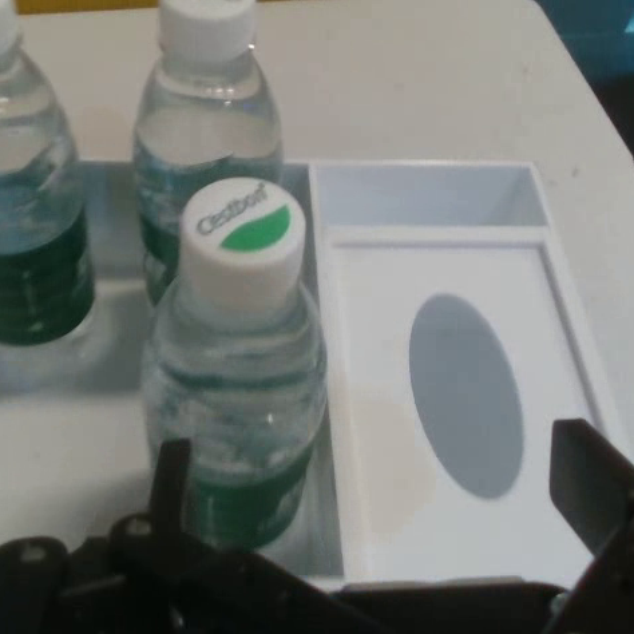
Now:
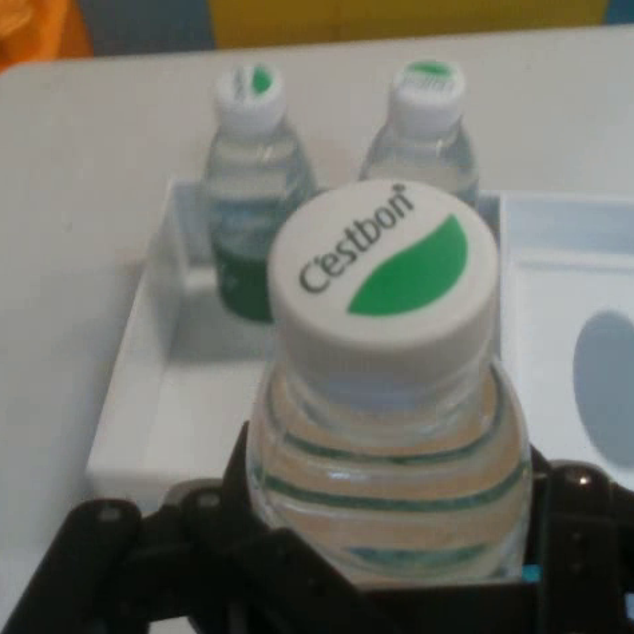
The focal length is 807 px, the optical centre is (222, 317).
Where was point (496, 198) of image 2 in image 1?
[305, 167]
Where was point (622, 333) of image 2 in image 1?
[461, 320]
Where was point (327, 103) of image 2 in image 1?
[103, 79]
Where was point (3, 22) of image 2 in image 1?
out of view
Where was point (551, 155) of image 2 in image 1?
[358, 132]
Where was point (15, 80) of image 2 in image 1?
out of view
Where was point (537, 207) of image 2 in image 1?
[349, 180]
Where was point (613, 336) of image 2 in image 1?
[451, 324]
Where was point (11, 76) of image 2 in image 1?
out of view
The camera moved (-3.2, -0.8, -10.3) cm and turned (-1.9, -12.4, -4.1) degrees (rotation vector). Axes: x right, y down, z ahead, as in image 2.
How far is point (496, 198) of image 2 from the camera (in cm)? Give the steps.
Match in image 1: (305, 167)
Lens distortion: small
Without the rotation = (305, 167) rotated by (1.9, 12.4, 4.1) degrees = (502, 144)
Shift in y = 144 − 198 = -54 px
Pixels from centre = 144 − 317 = -173 px
Depth = (focal length × move down − pixels from centre × move ahead) / shift = (807 × (-0.8) − (-173) × (-10.3)) / (-54) = (-645.6 − 1781.9) / (-54) = -2427.5 / (-54) = 45.0 cm
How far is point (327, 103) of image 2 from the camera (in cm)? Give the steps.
Match in image 1: (103, 79)
Lens distortion: small
Without the rotation = (103, 79) rotated by (1.9, 12.4, 4.1) degrees = (296, 49)
Shift in y = 49 − 103 = -54 px
Pixels from centre = 49 − 317 = -268 px
Depth = (focal length × move down − pixels from centre × move ahead) / shift = (807 × (-0.8) − (-268) × (-10.3)) / (-54) = (-645.6 − 2760.4) / (-54) = -3406 / (-54) = 63.1 cm
